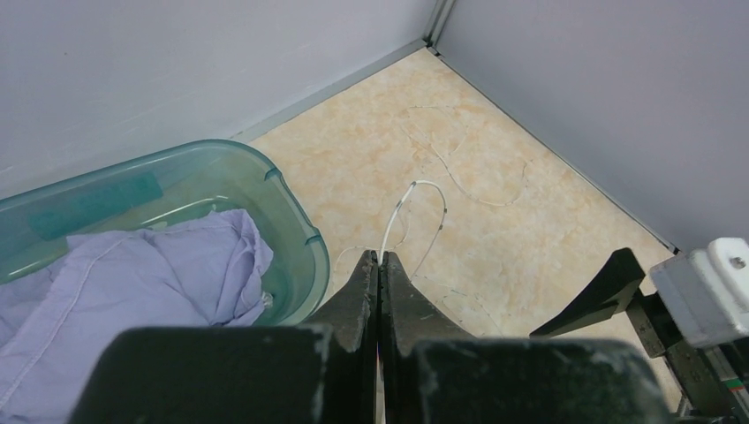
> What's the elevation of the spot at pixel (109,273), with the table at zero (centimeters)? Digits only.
9.8
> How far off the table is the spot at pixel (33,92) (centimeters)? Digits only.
16.5
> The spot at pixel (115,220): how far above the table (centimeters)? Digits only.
2.0
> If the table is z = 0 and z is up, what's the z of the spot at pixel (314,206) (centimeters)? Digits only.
0.0
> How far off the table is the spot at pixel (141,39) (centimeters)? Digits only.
18.3
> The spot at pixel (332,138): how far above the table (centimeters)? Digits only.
0.0
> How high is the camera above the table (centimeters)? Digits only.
47.3
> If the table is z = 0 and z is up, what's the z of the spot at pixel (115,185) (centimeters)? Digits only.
6.7
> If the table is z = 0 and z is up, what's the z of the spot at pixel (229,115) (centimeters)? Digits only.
2.5
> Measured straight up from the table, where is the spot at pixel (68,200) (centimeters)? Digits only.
6.7
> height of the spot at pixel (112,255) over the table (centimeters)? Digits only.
9.7
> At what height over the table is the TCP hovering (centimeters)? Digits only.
33.9
